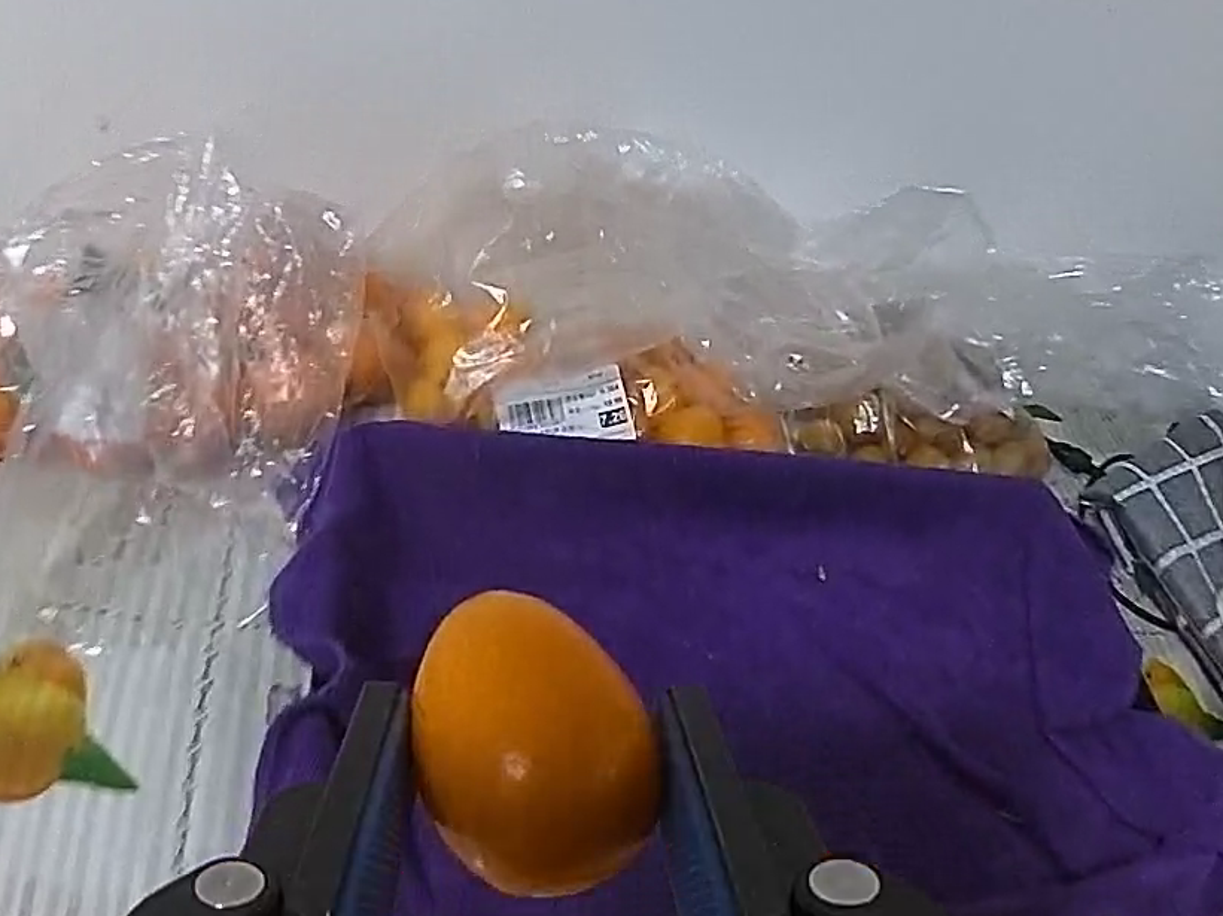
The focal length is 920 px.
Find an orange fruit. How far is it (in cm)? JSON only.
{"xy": [534, 738], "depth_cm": 10.4}
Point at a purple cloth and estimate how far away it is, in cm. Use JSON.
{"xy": [915, 651], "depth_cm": 35.2}
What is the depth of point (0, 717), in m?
0.272
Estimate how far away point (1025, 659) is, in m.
0.355
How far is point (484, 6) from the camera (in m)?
0.378
